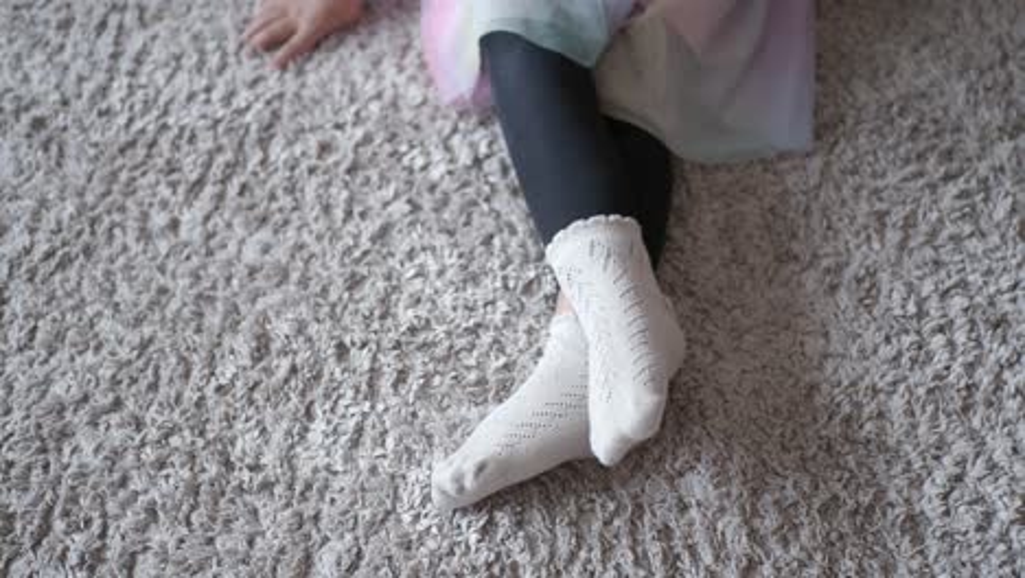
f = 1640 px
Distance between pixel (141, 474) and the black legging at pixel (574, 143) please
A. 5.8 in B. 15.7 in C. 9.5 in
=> B
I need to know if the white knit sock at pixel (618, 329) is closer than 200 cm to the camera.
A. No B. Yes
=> B
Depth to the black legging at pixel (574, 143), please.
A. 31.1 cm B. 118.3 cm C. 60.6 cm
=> B
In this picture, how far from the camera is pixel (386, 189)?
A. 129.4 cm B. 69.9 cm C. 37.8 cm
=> A
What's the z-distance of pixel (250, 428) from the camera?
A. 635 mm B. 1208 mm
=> B
